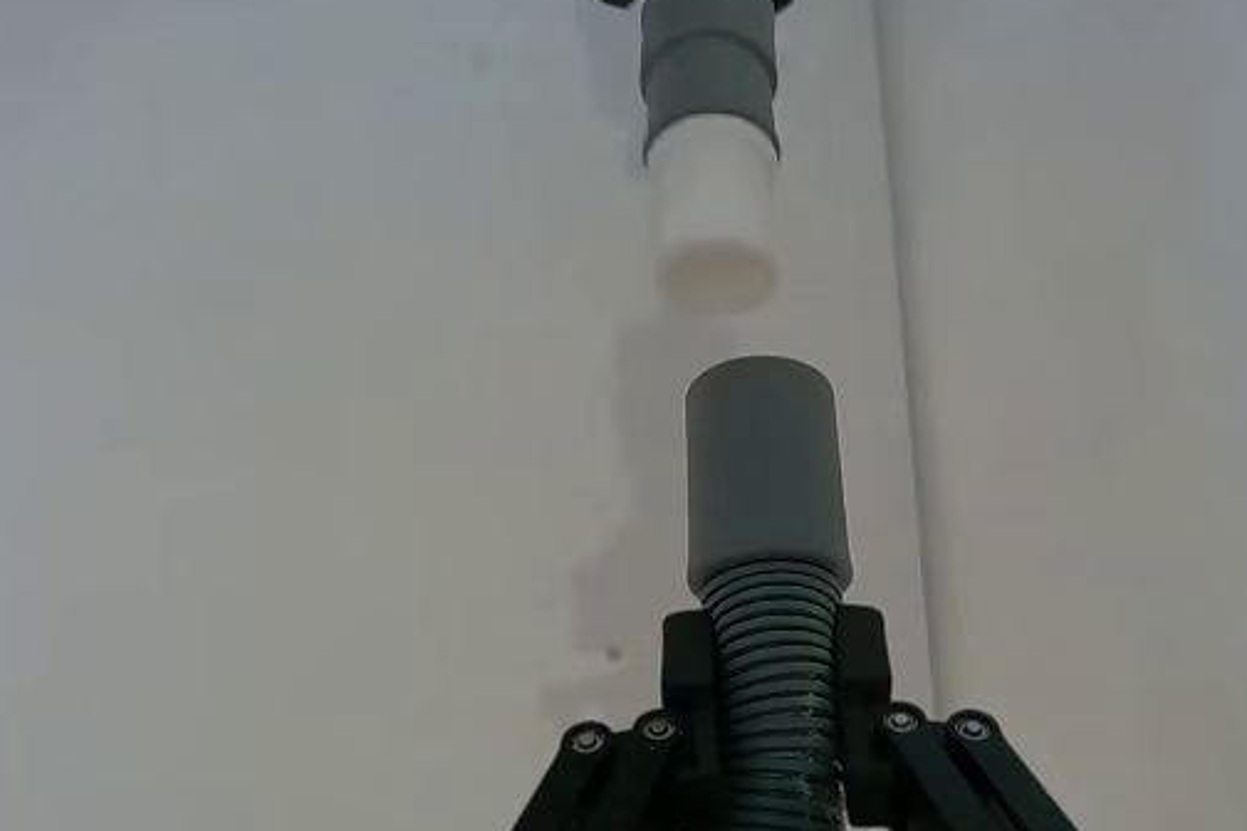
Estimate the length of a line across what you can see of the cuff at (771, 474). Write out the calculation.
Real size ≈ 2.8 cm
Opposite edges: (688, 479), (839, 471)
Apparent size = √((839 − 688)² + (479 − 471)²) = 151 px
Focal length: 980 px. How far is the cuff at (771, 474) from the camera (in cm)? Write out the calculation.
Distance from the camera = focal length × real size / apparent size = 980 × 2.8 / 151 = 18.2 cm
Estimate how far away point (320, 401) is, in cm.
34.4
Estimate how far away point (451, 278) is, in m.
0.373
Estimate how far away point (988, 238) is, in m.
0.435
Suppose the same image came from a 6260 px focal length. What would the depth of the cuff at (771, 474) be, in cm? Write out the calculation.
Distance from the camera = focal length × real size / apparent size = 6260 × 2.8 / 151 = 116.1 cm
